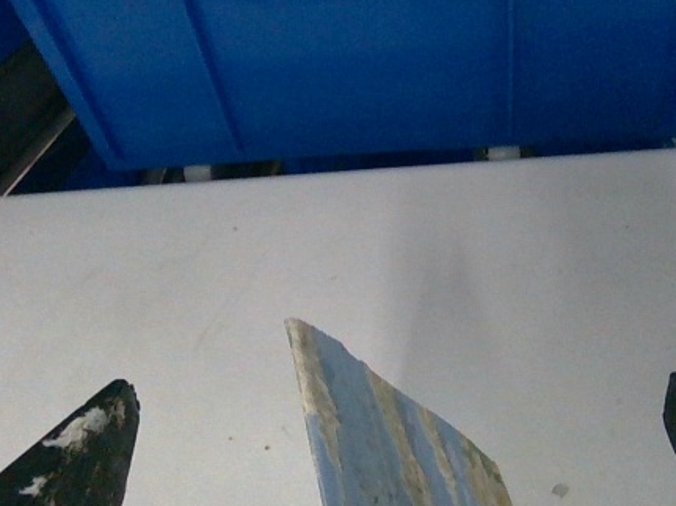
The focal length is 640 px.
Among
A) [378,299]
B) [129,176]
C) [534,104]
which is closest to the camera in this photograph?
[378,299]

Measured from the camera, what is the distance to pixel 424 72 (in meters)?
0.384

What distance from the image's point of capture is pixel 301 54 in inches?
15.38

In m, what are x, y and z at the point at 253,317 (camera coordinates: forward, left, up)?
(0.319, 0.042, -0.032)

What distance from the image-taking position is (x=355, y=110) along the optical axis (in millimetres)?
413

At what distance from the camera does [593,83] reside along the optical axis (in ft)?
1.216

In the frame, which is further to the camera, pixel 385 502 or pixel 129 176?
pixel 129 176

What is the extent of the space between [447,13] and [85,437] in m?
0.328

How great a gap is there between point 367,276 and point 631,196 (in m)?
0.135

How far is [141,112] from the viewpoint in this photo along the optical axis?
1.459ft

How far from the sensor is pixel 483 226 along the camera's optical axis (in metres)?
0.317

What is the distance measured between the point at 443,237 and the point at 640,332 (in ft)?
0.334

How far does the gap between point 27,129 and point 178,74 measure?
25.9cm

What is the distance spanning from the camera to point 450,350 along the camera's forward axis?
0.281 meters

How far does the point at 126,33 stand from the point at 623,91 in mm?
307

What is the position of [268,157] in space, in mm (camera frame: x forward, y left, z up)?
(453, 49, 68)

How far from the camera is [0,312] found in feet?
1.193

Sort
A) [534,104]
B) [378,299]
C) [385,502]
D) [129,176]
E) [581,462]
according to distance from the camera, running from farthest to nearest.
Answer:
[129,176], [534,104], [378,299], [581,462], [385,502]

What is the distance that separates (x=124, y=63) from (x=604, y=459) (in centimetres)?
36.5

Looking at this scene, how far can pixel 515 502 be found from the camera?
0.774 ft

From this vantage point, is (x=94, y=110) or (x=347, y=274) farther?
(x=94, y=110)

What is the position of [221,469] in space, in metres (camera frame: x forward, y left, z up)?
(0.273, 0.050, -0.094)

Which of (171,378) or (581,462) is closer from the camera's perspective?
(581,462)
